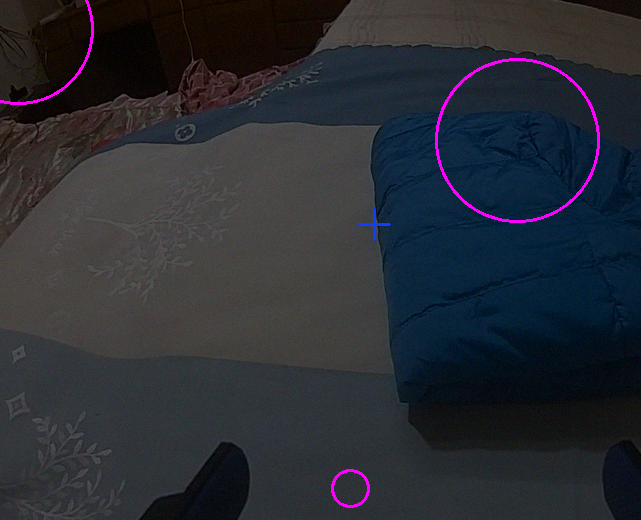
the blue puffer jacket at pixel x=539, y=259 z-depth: 11.6 inches
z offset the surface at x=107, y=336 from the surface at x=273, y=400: 2.8 inches
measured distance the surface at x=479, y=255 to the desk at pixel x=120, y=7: 99.6 inches
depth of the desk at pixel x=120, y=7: 81.7 inches
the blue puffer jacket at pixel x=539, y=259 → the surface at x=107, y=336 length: 15.0 inches
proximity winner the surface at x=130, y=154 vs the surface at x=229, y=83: The surface at x=130, y=154
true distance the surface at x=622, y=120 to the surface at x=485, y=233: 17.3 inches
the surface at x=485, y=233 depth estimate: 12.8 inches
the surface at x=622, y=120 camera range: 22.3 inches
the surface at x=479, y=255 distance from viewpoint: 12.4 inches
